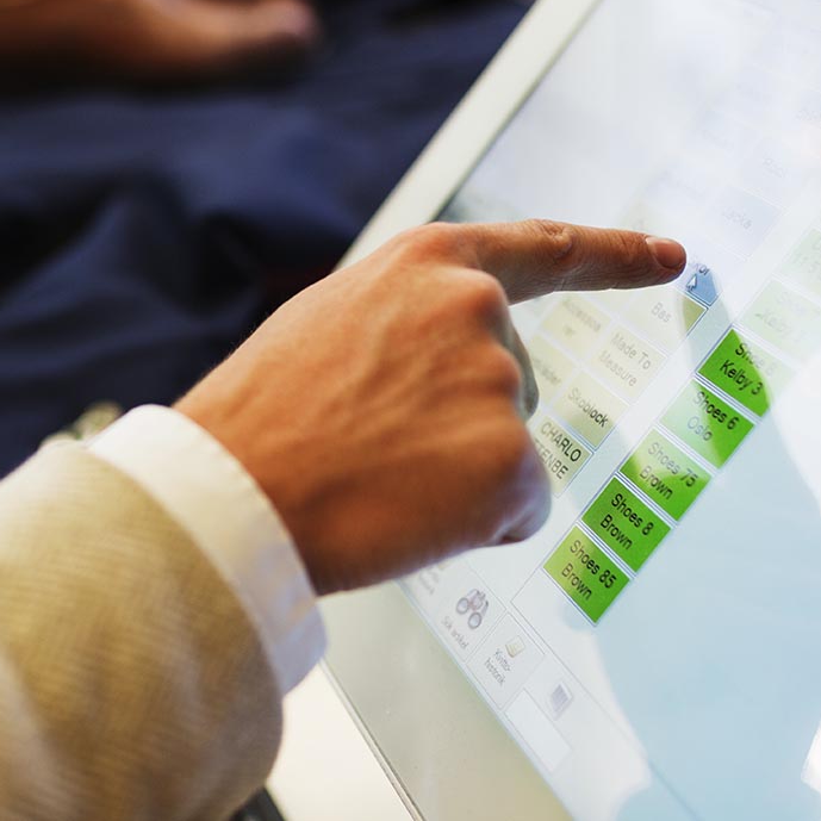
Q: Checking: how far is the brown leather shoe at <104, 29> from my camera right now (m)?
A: 1.251 m
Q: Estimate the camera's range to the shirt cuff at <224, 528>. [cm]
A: 58.0 cm
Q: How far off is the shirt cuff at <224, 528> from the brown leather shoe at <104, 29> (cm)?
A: 71.1 cm
